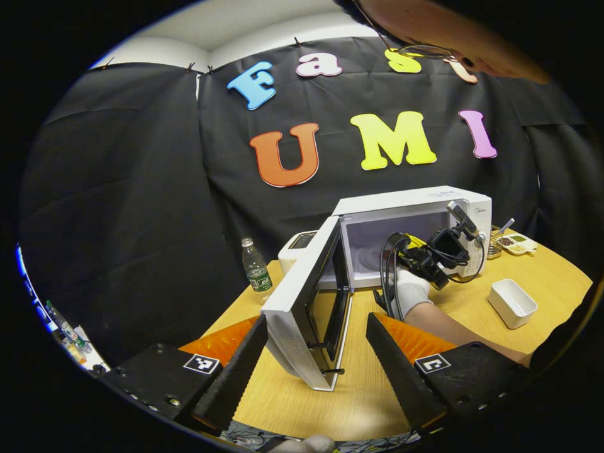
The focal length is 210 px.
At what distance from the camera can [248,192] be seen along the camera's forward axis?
84.9 centimetres

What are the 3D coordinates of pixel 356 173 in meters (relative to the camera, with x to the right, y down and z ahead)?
(0.218, -0.247, 0.770)

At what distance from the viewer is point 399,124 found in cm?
69.0

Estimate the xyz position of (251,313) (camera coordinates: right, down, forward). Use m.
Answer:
(-0.137, 0.259, 0.476)

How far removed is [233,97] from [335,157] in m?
0.644

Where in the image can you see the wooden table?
(362, 396)

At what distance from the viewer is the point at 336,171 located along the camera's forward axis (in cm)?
78.1

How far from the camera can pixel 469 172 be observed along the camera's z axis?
0.640 metres

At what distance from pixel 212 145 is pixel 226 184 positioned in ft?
0.799

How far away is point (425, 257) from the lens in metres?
0.282

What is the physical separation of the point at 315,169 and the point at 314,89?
0.459 m

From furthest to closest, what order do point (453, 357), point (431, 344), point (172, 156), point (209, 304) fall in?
point (209, 304), point (172, 156), point (431, 344), point (453, 357)

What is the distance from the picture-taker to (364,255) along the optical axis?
0.613 meters

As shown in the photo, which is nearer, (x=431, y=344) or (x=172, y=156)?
(x=431, y=344)

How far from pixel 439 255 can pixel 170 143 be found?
1025 mm

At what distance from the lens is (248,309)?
19.50 inches

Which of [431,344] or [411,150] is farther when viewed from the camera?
[411,150]

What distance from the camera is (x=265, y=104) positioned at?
0.768 meters
